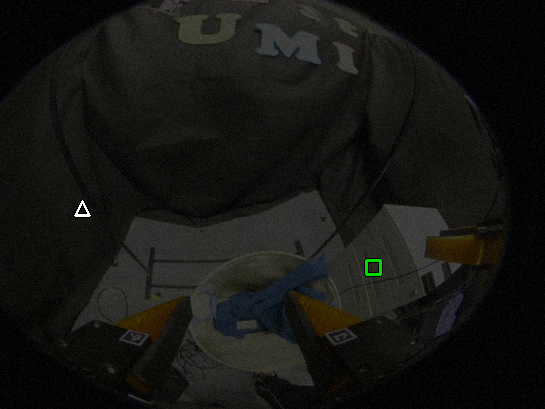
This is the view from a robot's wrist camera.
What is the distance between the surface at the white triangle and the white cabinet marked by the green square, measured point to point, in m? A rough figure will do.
Approximately 1.66 m
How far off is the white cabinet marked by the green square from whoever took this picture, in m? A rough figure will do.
Approximately 0.72 m
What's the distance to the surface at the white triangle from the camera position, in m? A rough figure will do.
Approximately 0.64 m
